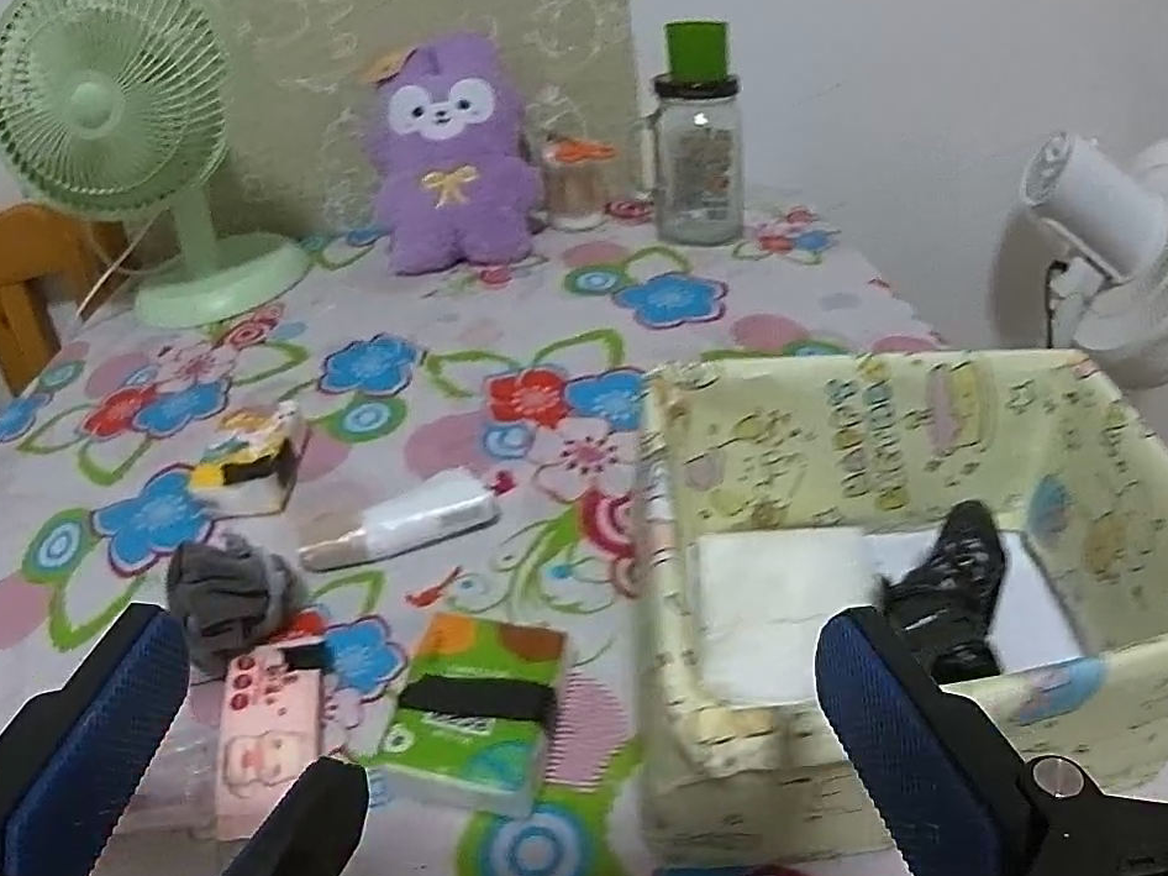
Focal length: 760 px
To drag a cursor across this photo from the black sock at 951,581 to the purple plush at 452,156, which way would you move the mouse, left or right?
Left.

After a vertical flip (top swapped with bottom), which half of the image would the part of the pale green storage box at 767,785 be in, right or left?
Right.

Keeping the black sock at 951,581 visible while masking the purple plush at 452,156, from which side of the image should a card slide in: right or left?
Left.

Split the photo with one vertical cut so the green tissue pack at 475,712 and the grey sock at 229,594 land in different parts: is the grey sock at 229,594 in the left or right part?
Left.

